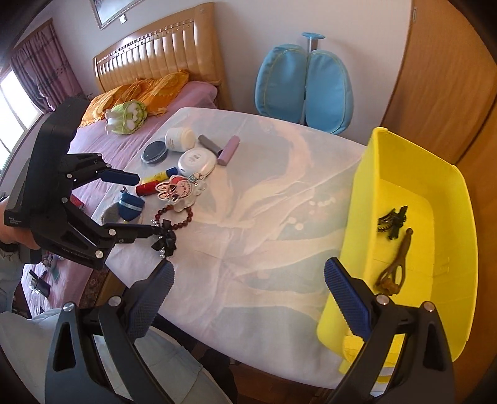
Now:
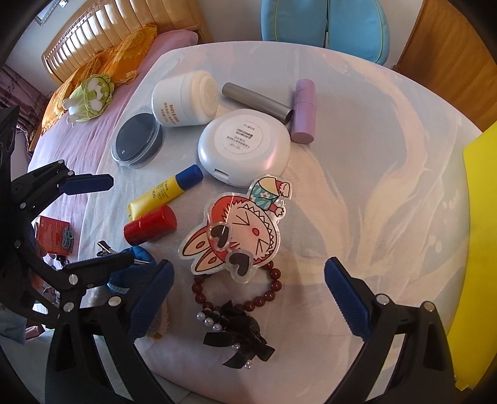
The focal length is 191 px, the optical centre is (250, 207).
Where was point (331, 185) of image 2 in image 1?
[228, 183]
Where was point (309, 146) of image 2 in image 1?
[226, 166]
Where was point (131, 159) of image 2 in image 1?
[149, 160]
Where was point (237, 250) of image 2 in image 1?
[175, 193]
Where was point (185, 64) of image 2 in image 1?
[189, 119]
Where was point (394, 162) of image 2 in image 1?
[271, 176]
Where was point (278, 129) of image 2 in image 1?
[211, 157]
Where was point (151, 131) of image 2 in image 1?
[162, 150]
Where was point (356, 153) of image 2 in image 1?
[248, 170]
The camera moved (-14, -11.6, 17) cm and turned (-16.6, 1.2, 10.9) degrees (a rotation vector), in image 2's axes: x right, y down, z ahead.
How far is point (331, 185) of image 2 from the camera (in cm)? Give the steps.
Same point in image 1: (228, 183)
Lens distortion: too large to triangulate
Depth ~ 16.1 cm
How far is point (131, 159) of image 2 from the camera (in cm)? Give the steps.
Same point in image 1: (149, 160)
Lens distortion: too large to triangulate
Depth ~ 17.4 cm
